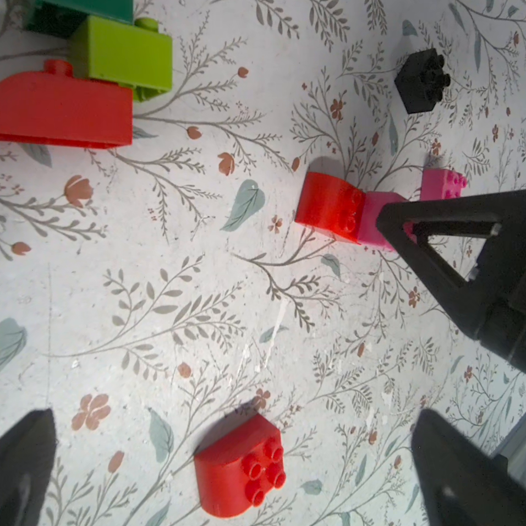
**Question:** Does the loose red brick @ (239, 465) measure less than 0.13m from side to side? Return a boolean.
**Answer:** True

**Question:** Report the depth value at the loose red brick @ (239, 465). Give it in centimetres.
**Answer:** 19.9cm from the camera.

